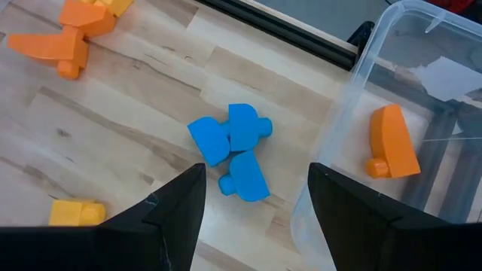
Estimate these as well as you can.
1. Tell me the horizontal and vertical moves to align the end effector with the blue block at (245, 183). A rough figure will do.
0 cm to the left; 11 cm down.
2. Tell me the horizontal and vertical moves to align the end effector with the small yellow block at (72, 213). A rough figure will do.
22 cm to the left; 15 cm down.
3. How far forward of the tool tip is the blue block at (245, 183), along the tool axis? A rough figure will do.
Approximately 18 cm.
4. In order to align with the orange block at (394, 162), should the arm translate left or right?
Right.
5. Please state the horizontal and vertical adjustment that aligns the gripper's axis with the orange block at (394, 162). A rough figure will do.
19 cm to the right; 9 cm down.
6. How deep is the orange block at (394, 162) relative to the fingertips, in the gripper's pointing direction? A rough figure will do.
Approximately 19 cm.
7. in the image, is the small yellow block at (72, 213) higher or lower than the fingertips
Lower.
